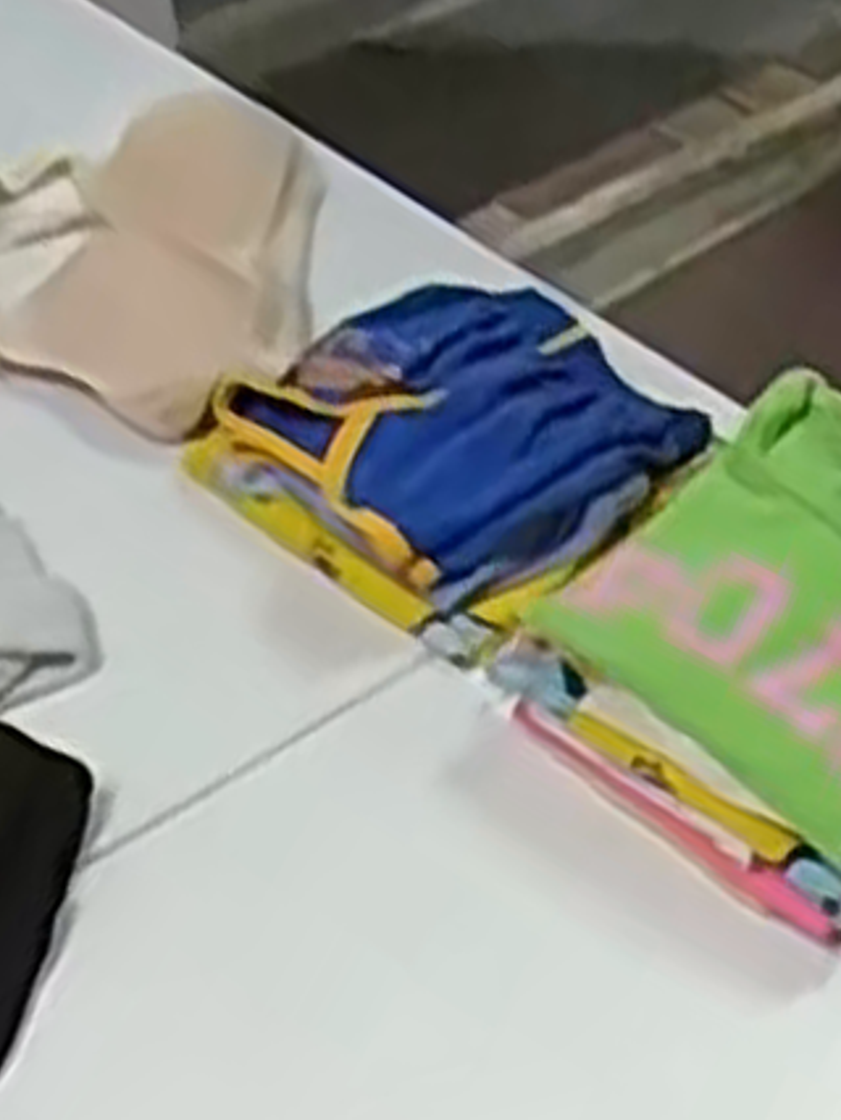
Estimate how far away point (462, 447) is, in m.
0.903
